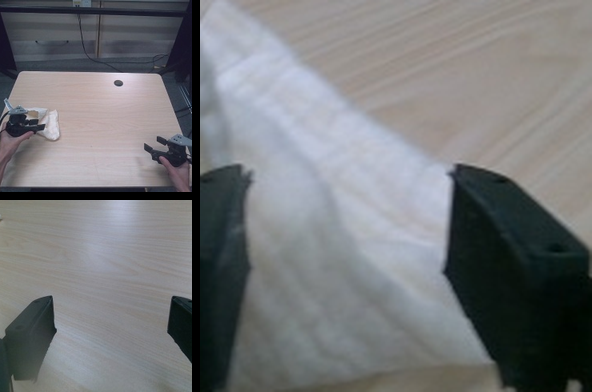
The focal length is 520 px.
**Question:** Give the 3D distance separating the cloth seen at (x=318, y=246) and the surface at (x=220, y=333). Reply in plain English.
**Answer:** Close to 6.5 cm.

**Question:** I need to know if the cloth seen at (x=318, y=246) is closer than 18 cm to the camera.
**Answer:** yes

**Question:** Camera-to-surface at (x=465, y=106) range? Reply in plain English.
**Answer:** Maybe 20.8 cm.

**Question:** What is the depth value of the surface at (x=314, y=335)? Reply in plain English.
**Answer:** It's about 13.8 cm away.

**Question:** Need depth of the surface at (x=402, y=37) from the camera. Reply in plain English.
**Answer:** Depth: 21.6 cm.

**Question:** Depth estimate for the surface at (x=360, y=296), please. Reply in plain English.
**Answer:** It's 13.9 cm away.

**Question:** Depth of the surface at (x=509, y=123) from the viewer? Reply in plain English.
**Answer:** The depth is 21.1 cm.

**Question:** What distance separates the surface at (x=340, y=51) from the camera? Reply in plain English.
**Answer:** It's roughly 20.1 cm from the lens.

